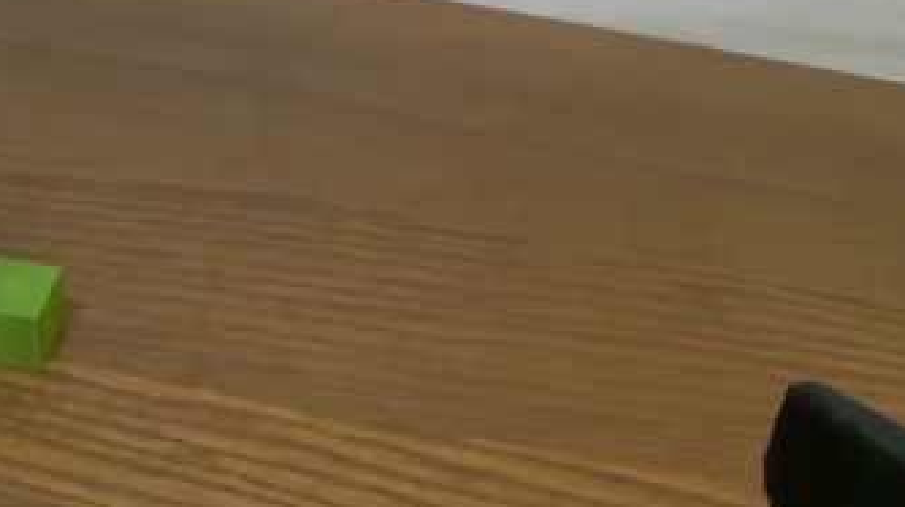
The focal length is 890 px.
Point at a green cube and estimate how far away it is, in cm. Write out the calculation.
Location: (12, 305)
Edge pixels: (3, 365), (21, 260)
Span in pixels = sqrt((21 - 3)^2 + (365 - 260)^2) = 107 px
Real span ≈ 3.7 cm
Depth = focal length * real span / span in pixels = 890 * 3.7 / 107 = 30.8 cm
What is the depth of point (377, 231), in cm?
40.5
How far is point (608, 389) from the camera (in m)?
0.343
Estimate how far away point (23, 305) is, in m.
0.307
